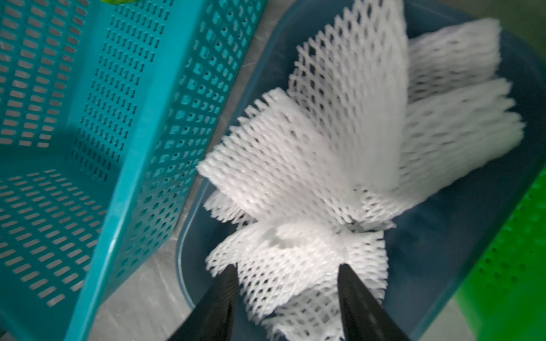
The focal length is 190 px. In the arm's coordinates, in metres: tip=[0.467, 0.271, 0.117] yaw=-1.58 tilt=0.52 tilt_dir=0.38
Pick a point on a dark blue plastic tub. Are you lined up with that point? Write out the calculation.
Dark blue plastic tub: at (442, 236)
Where the gripper would land: (295, 244)
Error right in the picture: about 0.095 m
Error up in the picture: about 0.009 m
Picture right, in the arm's axes = (cos(yaw), sin(yaw)) = (cos(-1.58), sin(-1.58)) = (-0.009, -1.000)
Picture up, in the arm's axes = (-sin(yaw), cos(yaw)) = (1.000, -0.009)
Move = error right * picture right + error up * picture up = 0.095 * (-0.009, -1.000) + 0.009 * (1.000, -0.009) = (0.008, -0.095) m
Target = tip + move = (0.467, 0.271) + (0.008, -0.095) = (0.475, 0.176) m
Length of the move = sqrt(0.008^2 + (-0.095)^2) = 0.095 m
Lined up (within 0.02 m)? 0.095 >= 0.02, so no
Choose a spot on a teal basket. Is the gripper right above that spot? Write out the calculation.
Teal basket: at (116, 78)
Where the gripper would land: (295, 244)
Error right in the picture: about -0.231 m
Error up in the picture: about 0.153 m
Picture right, in the arm's axes = (cos(yaw), sin(yaw)) = (cos(-1.58), sin(-1.58)) = (-0.009, -1.000)
Picture up, in the arm's axes = (-sin(yaw), cos(yaw)) = (1.000, -0.009)
Move = error right * picture right + error up * picture up = -0.231 * (-0.009, -1.000) + 0.153 * (1.000, -0.009) = (0.155, 0.230) m
Target = tip + move = (0.467, 0.271) + (0.155, 0.230) = (0.622, 0.501) m
Length of the move = sqrt(0.155^2 + 0.230^2) = 0.277 m
Lined up (within 0.02 m)? 0.277 >= 0.02, so no
